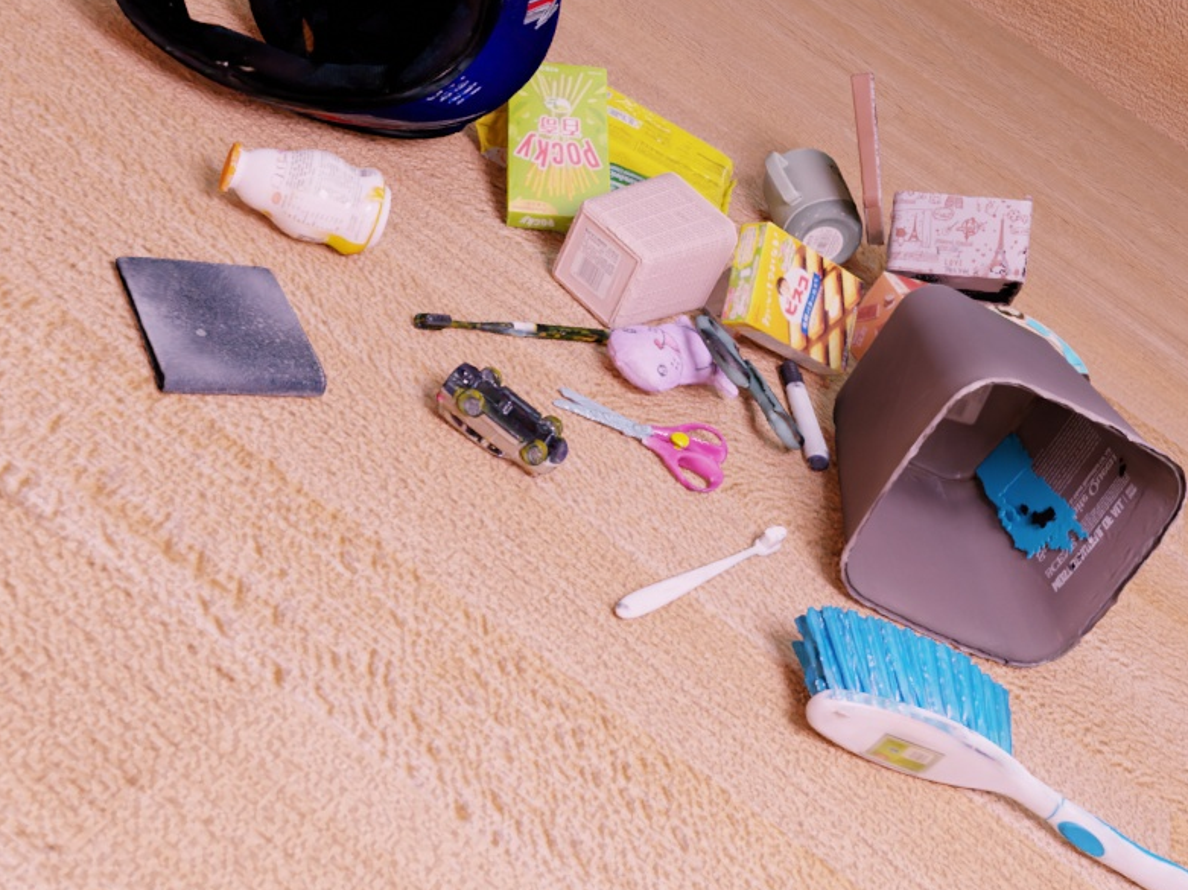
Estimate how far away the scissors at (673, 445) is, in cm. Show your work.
Edges: (561, 388), (717, 488)
Physical span across the view ≈ 12.9 cm
Span in the image = √((717 − 561)² + (488 − 388)²) = 185 px
Focal length ≈ 1400 px
Depth = focal length × physical span ÷ span in the image = 1400 × 12.9 ÷ 185 = 97.6 cm
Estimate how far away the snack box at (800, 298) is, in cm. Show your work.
Edges: (730, 267), (853, 327)
Physical span across the view ≈ 11.3 cm
Span in the image = √((853 − 730)² + (327 − 267)²) = 137 px
Depth = focal length × physical span ÷ span in the image = 1400 × 11.3 ÷ 137 = 115.5 cm
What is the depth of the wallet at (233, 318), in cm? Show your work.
Edges: (115, 261), (324, 390)
Physical span across the view ≈ 14.7 cm
Span in the image = √((324 − 115)² + (390 − 261)²) = 246 px
Depth = focal length × physical span ÷ span in the image = 1400 × 14.7 ÷ 246 = 83.7 cm
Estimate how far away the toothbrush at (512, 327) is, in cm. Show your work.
Edges: (413, 319), (609, 336)
Physical span across the view ≈ 14.2 cm
Span in the image = √((609 − 413)² + (336 − 319)²) = 197 px
Depth = focal length × physical span ÷ span in the image = 1400 × 14.2 ÷ 197 = 100.9 cm
